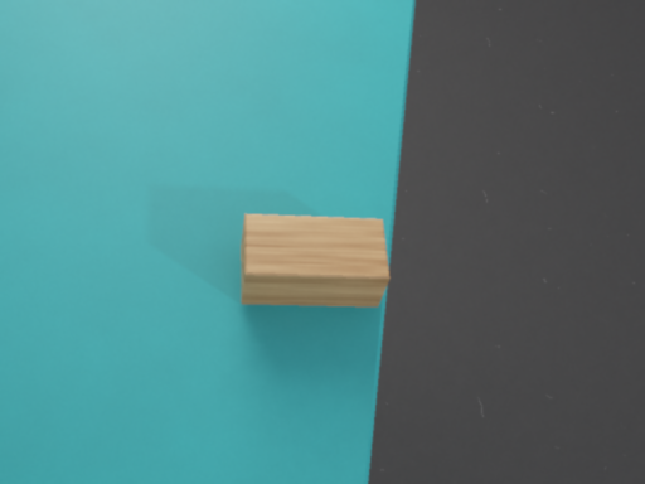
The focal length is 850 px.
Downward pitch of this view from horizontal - 55°
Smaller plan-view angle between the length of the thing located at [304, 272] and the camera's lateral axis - 3°
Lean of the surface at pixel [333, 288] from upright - 0°
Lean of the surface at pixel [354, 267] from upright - 90°
